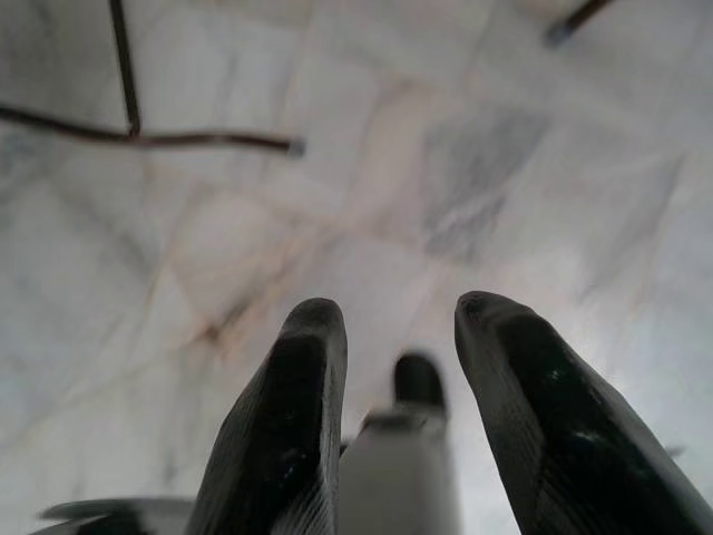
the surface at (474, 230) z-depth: 0.654m
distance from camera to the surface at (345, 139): 0.709m
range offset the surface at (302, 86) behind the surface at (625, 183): 0.136m
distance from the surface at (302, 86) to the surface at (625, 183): 0.521m
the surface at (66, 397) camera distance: 0.775m
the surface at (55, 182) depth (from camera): 0.855m
